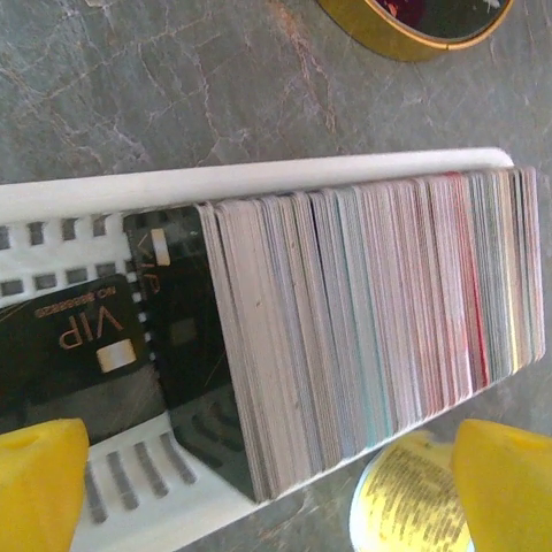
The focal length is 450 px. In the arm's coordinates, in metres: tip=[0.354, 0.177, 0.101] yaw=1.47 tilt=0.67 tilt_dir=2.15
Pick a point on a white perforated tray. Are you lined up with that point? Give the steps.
White perforated tray: at (186, 184)
Where the gripper would land if it went straight down: (196, 388)
Offset right in the image ~ -0.003 m
Offset up in the image ~ 0.057 m
Image right, in the arm's axes = (cos(yaw), sin(yaw)) = (cos(1.47), sin(1.47)) = (0.101, 0.995)
Image up, in the arm's axes = (-sin(yaw), cos(yaw)) = (-0.995, 0.101)
Move = offset right * image right + offset up * image up = -0.003 * (0.101, 0.995) + 0.057 * (-0.995, 0.101) = (-0.057, 0.003) m
New position = tip + move = (0.354, 0.177) + (-0.057, 0.003) = (0.297, 0.180) m
Length of the move = sqrt((-0.057)**2 + 0.003**2) = 0.057 m
Lined up (within 0.02 m)? 0.057 >= 0.02, so no
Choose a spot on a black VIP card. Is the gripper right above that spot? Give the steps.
Black VIP card: at (24, 357)
Where the gripper would land if it went straight down: (196, 388)
Offset right in the image ~ -0.043 m
Offset up in the image ~ 0.007 m
Image right, in the arm's axes = (cos(yaw), sin(yaw)) = (cos(1.47), sin(1.47)) = (0.101, 0.995)
Image up, in the arm's axes = (-sin(yaw), cos(yaw)) = (-0.995, 0.101)
Move = offset right * image right + offset up * image up = -0.043 * (0.101, 0.995) + 0.007 * (-0.995, 0.101) = (-0.011, -0.042) m
New position = tip + move = (0.354, 0.177) + (-0.011, -0.042) = (0.343, 0.135) m
Length of the move = sqrt((-0.011)**2 + (-0.042)**2) = 0.043 m
Lined up (within 0.02 m)? 0.043 >= 0.02, so no
